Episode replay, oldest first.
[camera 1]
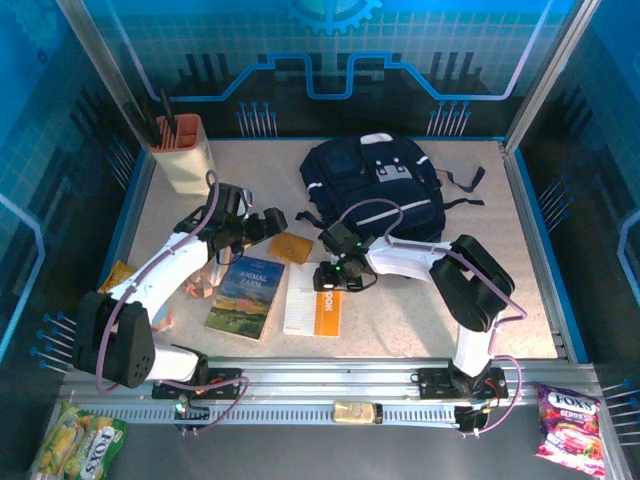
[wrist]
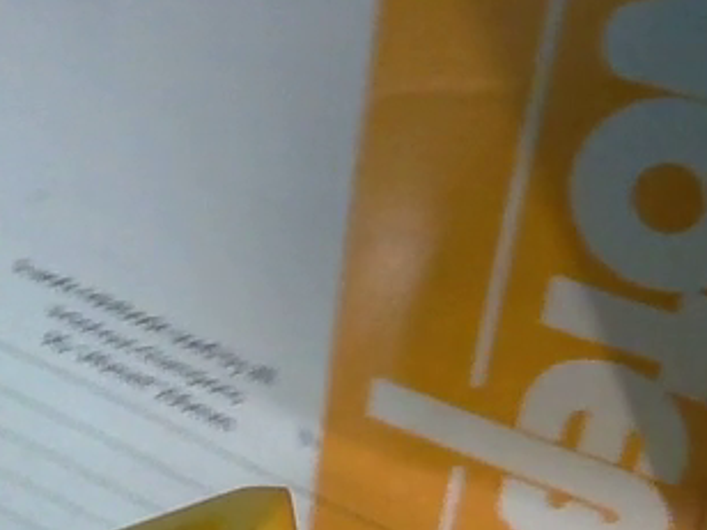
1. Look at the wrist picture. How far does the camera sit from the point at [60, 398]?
13.5 centimetres
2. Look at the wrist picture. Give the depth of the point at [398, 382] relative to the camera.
10.2 centimetres
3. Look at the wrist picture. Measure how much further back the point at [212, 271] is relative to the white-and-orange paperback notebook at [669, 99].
3.6 centimetres
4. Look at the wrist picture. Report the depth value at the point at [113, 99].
10.8 centimetres
